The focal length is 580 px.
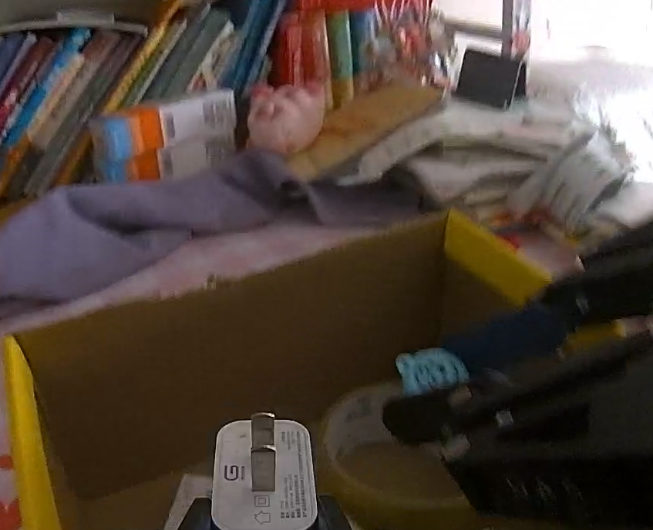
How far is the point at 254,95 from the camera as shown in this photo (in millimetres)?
624

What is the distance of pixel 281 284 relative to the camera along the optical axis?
27.9 centimetres

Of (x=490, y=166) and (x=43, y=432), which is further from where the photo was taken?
(x=490, y=166)

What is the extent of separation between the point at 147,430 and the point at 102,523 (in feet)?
0.191

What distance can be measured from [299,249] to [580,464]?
443mm

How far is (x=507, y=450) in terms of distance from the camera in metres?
0.114

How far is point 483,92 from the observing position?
0.662 m

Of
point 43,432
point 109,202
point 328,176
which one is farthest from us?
point 328,176

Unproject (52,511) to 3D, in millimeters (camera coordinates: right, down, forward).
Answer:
(-93, 81, 166)

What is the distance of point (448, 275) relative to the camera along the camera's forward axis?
32.4 centimetres

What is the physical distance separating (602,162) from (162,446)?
0.456 m

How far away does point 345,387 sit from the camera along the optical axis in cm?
33.0

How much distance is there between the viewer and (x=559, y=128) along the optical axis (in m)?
0.573

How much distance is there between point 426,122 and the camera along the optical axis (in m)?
0.568

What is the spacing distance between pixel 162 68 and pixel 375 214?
10.87 inches

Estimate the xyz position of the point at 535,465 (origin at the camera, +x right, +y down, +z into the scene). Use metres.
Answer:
(0.042, 0.038, 0.104)

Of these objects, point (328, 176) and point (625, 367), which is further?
point (328, 176)

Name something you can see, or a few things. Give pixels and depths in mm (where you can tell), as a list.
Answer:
- white plug charger (264, 491): 118 mm
- blue toy (432, 370): 202 mm
- cardboard box (191, 364): 274 mm
- tape roll (372, 449)
